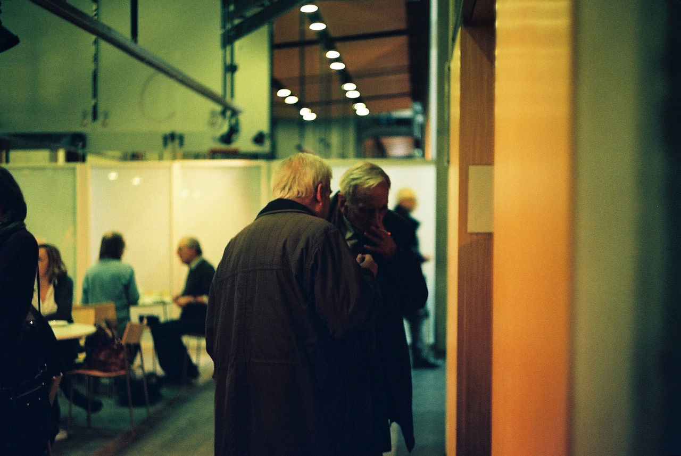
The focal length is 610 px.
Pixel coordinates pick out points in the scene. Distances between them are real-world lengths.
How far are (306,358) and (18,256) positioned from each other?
1.21 m

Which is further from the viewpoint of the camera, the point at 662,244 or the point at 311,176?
the point at 311,176

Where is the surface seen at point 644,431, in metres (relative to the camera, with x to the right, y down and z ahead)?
(0.35, 0.24, 0.71)

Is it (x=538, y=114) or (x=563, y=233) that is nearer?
(x=563, y=233)

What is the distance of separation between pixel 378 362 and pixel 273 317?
59 centimetres

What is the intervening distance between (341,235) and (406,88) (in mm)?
9688

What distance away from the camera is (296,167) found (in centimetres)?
206

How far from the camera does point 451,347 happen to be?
11.0ft

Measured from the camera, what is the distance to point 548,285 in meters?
0.85

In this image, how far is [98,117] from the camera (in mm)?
7984

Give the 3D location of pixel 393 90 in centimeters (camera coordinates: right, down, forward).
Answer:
(98, -254, 1123)

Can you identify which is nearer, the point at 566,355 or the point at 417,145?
the point at 566,355

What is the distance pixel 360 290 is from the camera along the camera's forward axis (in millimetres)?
1836

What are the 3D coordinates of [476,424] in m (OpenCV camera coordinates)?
(0.63, 0.91, 2.81)

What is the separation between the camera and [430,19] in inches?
307

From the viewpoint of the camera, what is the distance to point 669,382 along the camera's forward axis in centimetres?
69

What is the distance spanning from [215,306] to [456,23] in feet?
6.22

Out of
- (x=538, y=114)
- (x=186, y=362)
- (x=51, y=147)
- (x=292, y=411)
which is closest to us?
(x=538, y=114)

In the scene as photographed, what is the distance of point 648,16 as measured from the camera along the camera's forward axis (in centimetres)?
71

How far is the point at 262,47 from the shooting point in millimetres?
8172

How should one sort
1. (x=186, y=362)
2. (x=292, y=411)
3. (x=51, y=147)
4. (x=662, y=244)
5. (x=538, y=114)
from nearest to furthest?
(x=662, y=244) → (x=538, y=114) → (x=292, y=411) → (x=186, y=362) → (x=51, y=147)

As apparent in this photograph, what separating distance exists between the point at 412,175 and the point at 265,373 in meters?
6.02

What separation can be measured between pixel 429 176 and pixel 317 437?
6.06 metres
